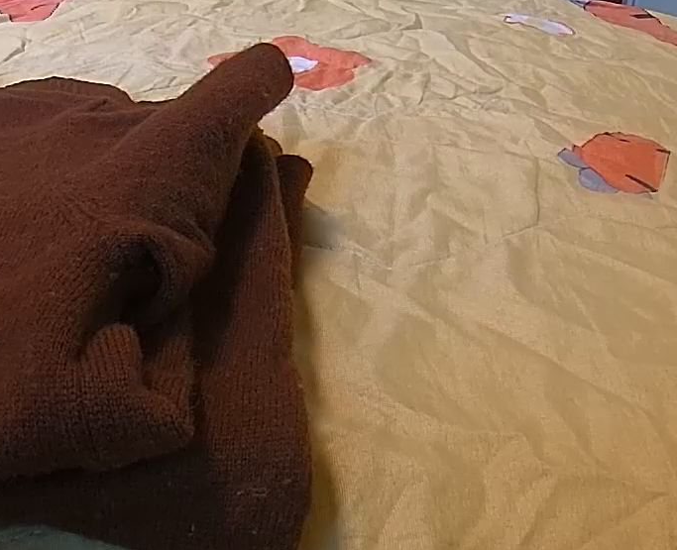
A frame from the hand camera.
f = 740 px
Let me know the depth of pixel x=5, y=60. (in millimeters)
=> 445
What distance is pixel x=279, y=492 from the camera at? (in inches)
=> 5
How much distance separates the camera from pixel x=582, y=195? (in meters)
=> 0.30
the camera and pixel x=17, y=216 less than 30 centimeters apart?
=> Yes.
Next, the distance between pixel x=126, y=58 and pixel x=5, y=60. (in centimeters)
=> 9
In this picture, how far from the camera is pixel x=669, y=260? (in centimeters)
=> 26
